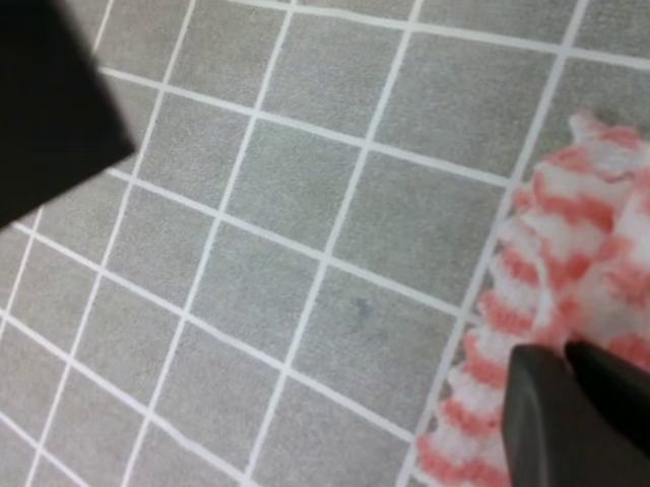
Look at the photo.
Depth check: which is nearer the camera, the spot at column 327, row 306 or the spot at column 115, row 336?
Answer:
spot at column 327, row 306
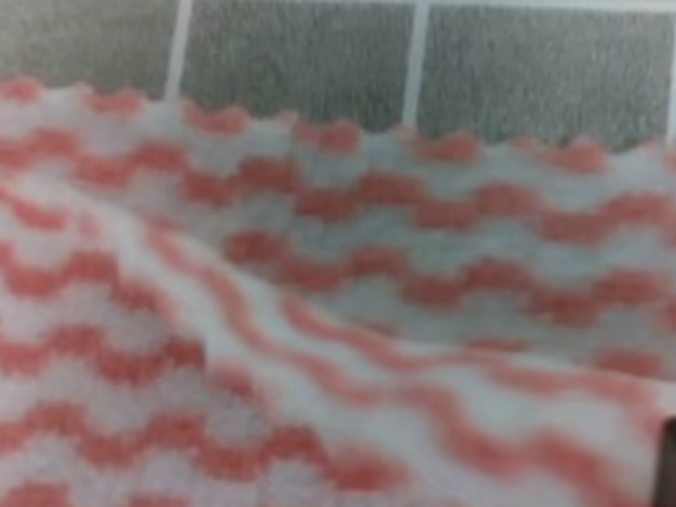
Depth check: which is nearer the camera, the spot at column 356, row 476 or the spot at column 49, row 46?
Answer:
spot at column 356, row 476
